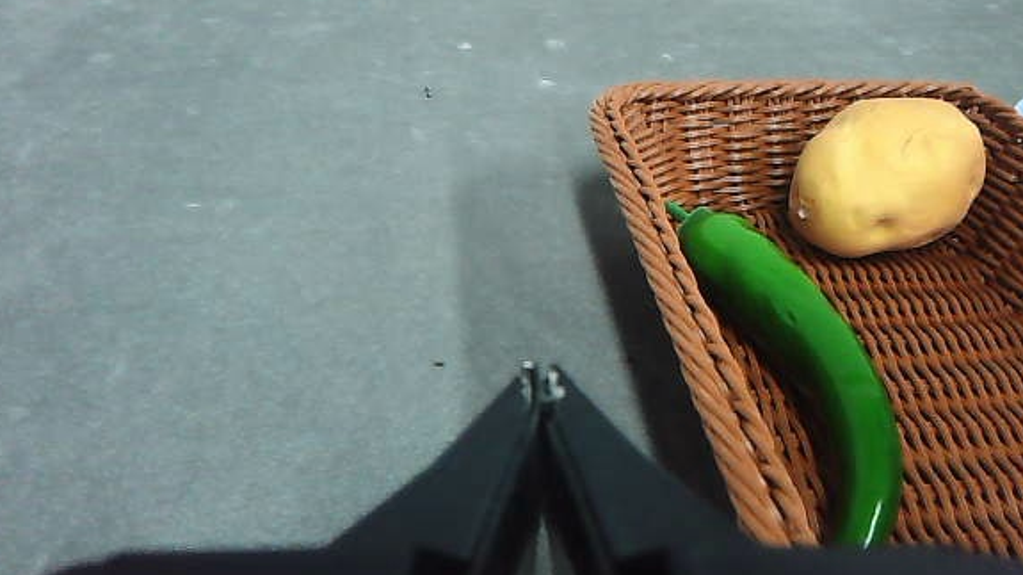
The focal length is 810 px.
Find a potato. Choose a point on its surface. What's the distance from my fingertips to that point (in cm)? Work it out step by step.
Where the fingertips would meet: at (541, 392), depth ≈ 13.3 cm
Potato: at (890, 175), depth ≈ 31.5 cm
Ahead = object depth - fingertip depth = 31.5 - 13.3 = 18.2 cm
Right of the fingertips ≈ 13.5 cm
Down from the fingertips ≈ -4.8 cm
Straight-line distance = √(ahead² + right² + down²) = √(18.2² + 13.5² + (-4.8)²) = 23.2 cm
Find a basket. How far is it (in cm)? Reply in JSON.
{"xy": [977, 321], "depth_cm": 31.7}
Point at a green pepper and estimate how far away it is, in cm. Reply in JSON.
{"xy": [764, 291], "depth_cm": 28.3}
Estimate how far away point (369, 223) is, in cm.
36.9
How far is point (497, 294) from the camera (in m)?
0.332
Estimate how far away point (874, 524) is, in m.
0.223
